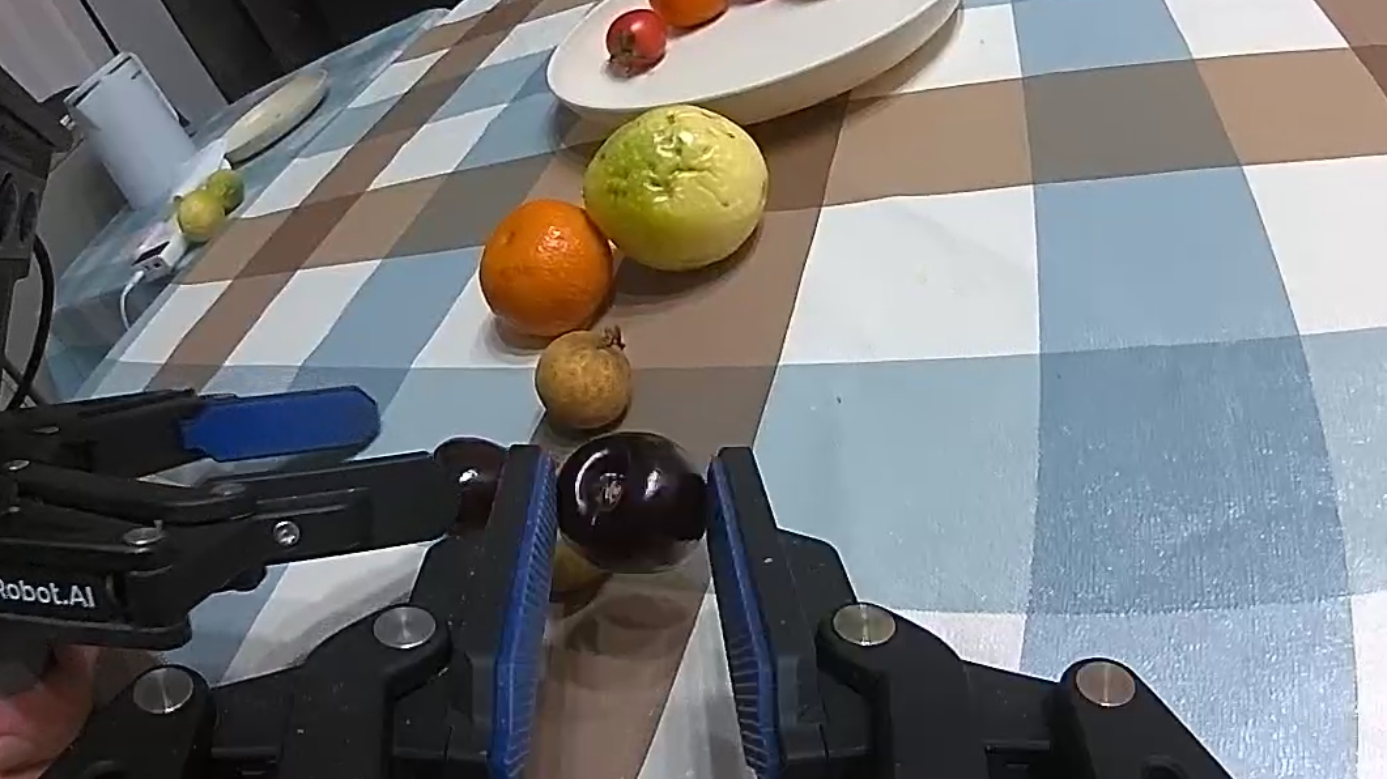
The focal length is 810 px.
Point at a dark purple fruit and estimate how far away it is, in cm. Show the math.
Location: (633, 501)
Edges: (632, 431), (632, 566)
Apparent size = 566 - 431 = 135 px
Physical size ≈ 2.1 cm
Distance from the camera = focal length * physical size / apparent size = 810 * 2.1 / 135 = 12.6 cm
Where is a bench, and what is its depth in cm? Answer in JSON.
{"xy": [1179, 213], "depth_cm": 17.4}
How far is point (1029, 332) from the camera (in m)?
0.172
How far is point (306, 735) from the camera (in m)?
0.060
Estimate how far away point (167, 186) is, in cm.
109.3
